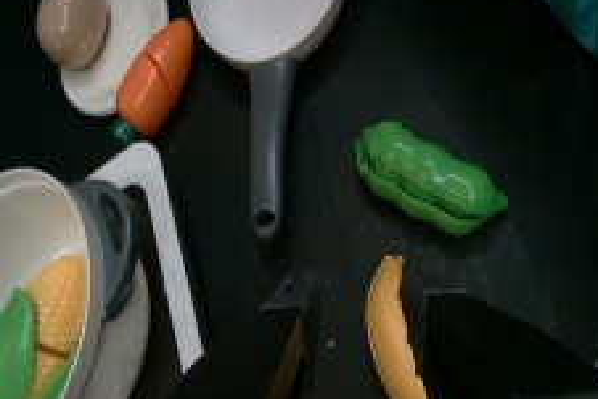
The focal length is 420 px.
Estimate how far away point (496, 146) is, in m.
0.253
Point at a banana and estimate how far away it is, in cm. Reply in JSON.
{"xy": [387, 326], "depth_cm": 22.1}
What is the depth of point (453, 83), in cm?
27.0
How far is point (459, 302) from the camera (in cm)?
11.0
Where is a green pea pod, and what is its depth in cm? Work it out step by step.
Location: (445, 191)
Edge pixels: (356, 142), (488, 216)
Size in the image = √((488 - 356)² + (216 - 142)²) = 151 px
True size ≈ 8.6 cm
Depth = focal length · true size / size in the image = 420 · 8.6 / 151 = 23.9 cm
